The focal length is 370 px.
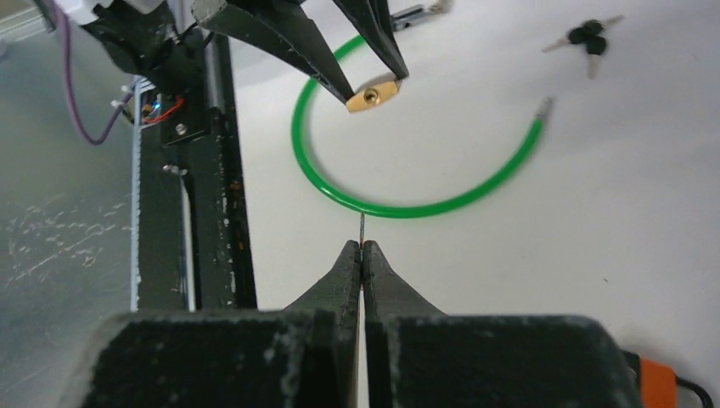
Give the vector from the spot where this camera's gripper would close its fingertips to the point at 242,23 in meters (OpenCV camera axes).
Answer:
(-0.062, -0.112, 0.040)

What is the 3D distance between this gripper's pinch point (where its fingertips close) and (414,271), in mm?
230

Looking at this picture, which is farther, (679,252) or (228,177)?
(228,177)

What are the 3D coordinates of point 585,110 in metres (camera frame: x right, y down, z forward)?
(0.240, -0.102, 0.392)

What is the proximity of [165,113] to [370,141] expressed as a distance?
295 millimetres

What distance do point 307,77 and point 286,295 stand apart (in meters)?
0.284

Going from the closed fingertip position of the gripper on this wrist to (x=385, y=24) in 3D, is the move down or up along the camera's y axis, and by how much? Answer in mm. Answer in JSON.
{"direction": "up", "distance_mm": 138}

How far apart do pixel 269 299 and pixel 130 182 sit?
10.41 inches

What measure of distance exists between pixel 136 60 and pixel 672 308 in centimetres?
61.0

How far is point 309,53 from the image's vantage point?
0.224 metres

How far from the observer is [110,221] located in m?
0.464

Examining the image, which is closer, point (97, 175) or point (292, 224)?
point (292, 224)

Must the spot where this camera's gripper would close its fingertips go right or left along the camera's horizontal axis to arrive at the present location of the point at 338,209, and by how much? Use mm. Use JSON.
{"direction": "left", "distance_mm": 27}

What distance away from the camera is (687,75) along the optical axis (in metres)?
0.383

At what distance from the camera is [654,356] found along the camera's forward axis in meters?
0.302

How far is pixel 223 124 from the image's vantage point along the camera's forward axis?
0.493m

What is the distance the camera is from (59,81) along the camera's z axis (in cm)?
59.2

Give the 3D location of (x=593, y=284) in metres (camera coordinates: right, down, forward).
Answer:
(0.210, 0.073, 0.330)

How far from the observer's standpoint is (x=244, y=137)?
0.476 meters

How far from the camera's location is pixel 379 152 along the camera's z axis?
0.425m

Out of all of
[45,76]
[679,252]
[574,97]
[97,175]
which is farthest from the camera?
[45,76]

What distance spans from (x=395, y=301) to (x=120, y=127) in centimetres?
58.1

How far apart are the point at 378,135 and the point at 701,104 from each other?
0.334 meters

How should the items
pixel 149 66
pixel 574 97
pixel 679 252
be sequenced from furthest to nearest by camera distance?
1. pixel 149 66
2. pixel 574 97
3. pixel 679 252

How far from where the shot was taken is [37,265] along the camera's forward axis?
46.4cm

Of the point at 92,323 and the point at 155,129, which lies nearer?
the point at 92,323

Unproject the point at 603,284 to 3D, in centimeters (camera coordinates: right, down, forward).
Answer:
(21.8, 7.2, 32.9)
